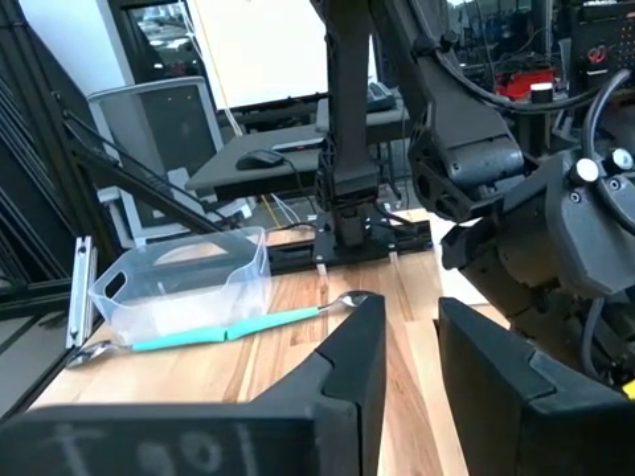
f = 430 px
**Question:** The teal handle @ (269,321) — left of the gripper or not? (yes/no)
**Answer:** Yes

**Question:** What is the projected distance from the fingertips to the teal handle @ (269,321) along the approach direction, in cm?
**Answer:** About 35.1 cm

